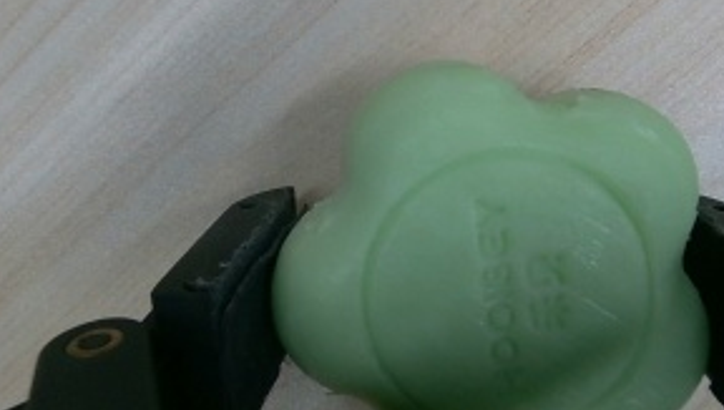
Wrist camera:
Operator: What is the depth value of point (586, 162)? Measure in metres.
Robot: 0.066 metres.
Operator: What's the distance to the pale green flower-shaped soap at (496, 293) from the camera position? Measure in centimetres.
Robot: Somewhere near 6.9 centimetres.
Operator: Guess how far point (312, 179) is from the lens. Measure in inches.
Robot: Somewhere near 4.2 inches.
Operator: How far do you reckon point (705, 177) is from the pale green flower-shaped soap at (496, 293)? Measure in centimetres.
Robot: The distance is about 6.2 centimetres.
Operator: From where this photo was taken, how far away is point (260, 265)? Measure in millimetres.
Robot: Its depth is about 77 millimetres.
